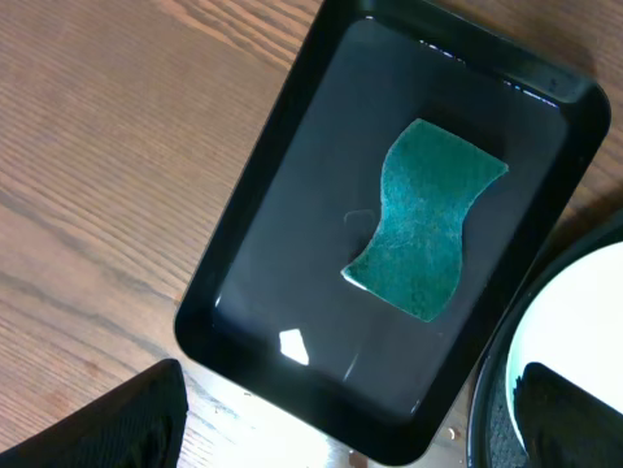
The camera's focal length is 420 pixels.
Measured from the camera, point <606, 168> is 10.5 in away.
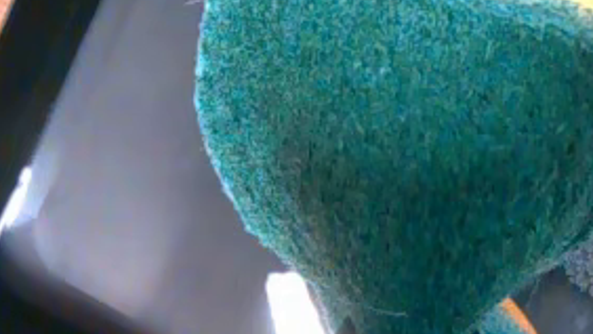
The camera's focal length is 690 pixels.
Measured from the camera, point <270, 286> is 11.6 in away.
